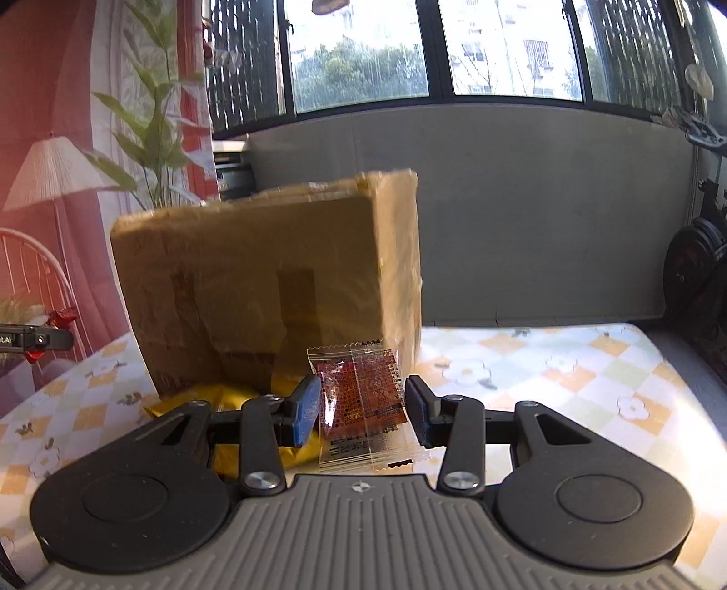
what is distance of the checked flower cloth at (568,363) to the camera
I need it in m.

0.355 m

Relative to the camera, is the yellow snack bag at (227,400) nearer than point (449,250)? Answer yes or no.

yes

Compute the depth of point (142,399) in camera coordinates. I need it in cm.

36.4 cm

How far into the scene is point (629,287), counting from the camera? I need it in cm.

128.6 cm

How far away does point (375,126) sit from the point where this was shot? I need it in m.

1.305 m

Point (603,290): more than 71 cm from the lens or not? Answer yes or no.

yes

